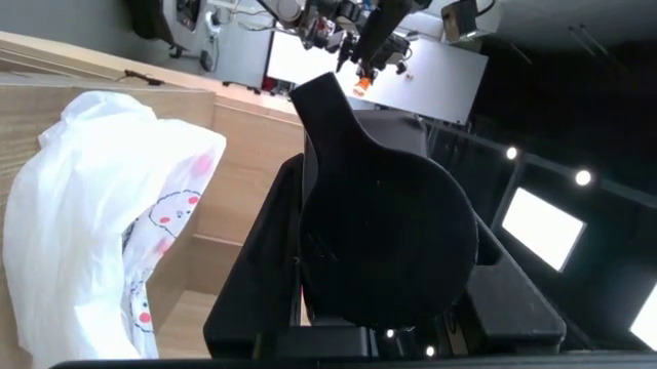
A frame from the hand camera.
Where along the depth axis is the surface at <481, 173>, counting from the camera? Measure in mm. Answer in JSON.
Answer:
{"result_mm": 4328}
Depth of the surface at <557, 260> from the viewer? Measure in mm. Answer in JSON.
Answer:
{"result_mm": 2906}
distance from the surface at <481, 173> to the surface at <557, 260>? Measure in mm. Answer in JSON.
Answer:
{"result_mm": 1634}
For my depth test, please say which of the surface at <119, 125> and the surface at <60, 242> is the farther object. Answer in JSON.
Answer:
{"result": "surface at <119, 125>"}
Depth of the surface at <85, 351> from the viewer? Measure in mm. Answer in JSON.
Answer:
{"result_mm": 256}
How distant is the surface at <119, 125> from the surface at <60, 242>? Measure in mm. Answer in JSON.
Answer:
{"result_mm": 96}
